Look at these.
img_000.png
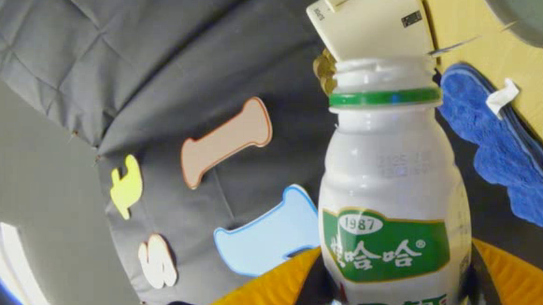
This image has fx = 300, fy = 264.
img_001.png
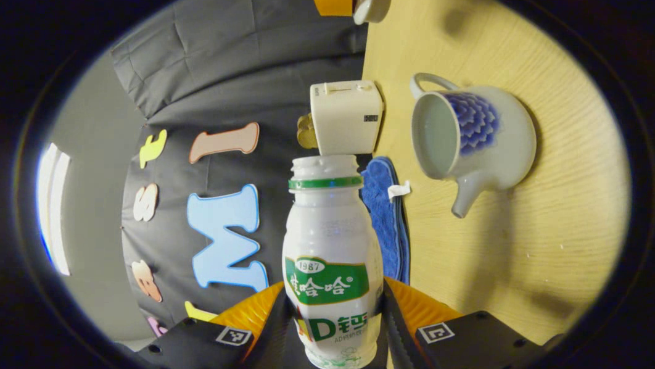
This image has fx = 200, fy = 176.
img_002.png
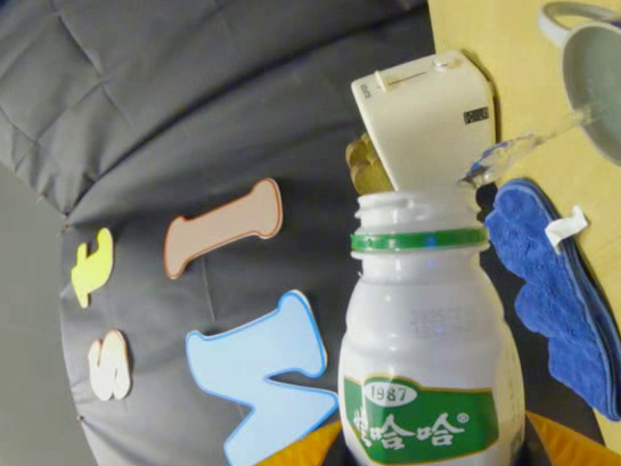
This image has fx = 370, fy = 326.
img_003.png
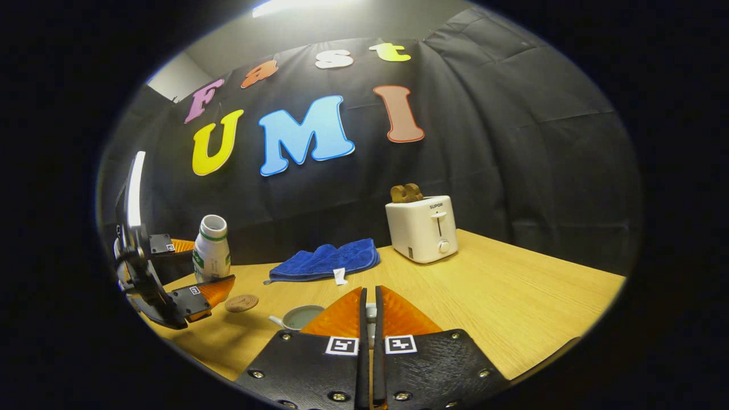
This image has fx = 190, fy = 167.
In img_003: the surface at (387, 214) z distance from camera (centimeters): 60.2
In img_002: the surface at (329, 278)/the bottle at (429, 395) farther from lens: surface at (329, 278)
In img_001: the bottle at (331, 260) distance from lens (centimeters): 8.5
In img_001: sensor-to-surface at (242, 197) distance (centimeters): 55.6
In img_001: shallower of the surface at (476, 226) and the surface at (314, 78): surface at (476, 226)
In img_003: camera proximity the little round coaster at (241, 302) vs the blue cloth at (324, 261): little round coaster
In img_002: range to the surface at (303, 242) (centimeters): 61.8
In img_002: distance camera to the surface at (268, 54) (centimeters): 79.5
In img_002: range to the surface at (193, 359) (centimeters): 66.3
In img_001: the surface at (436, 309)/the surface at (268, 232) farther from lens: surface at (268, 232)
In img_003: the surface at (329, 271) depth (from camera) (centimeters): 41.3
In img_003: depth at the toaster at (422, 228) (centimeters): 40.2
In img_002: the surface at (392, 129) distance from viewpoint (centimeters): 38.1
